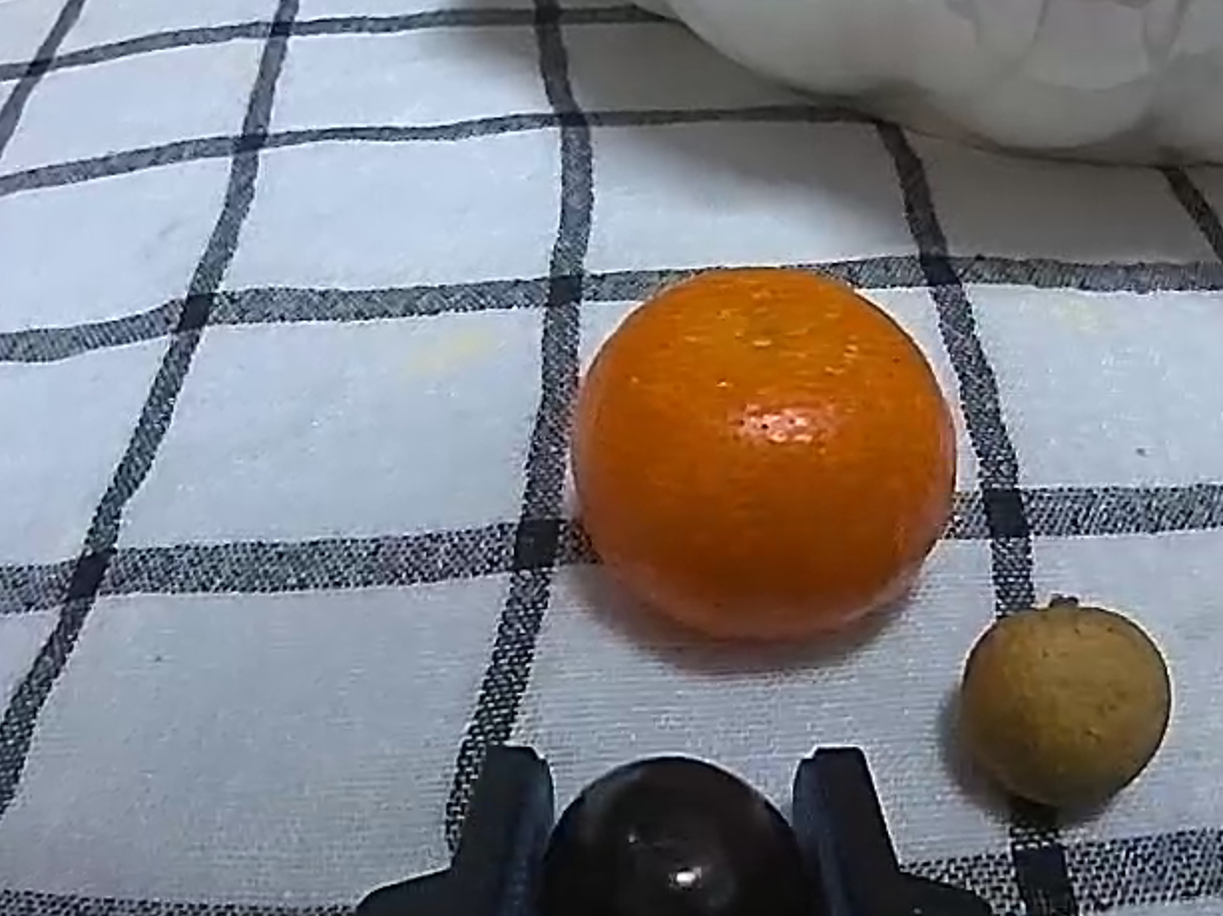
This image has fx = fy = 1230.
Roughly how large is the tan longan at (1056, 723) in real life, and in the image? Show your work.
Physical span ≈ 2.4 cm
Edge pixels: (1027, 813), (1096, 605)
Span in pixels = √((1096 - 1027)² + (813 - 605)²) = 219 px
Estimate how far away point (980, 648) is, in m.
0.13
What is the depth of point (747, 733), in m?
0.14
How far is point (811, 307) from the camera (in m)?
0.14
